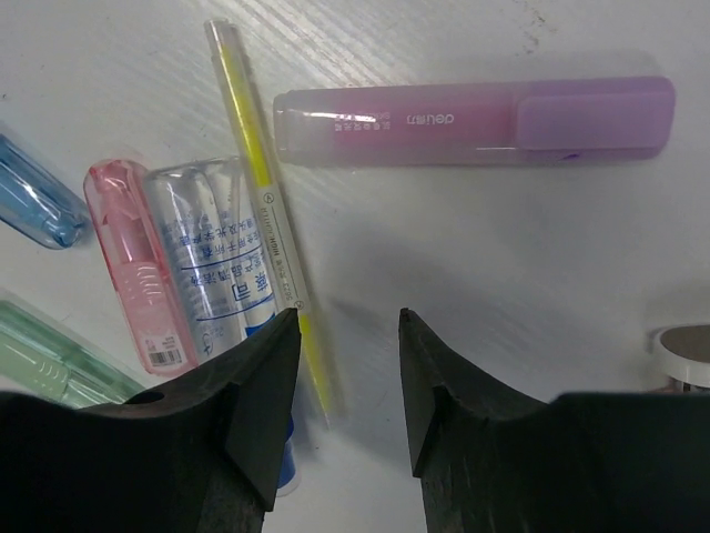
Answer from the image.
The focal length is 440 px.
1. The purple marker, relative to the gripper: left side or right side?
right
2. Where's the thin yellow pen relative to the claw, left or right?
left
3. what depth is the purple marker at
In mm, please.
130
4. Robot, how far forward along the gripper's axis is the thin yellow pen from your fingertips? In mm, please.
22
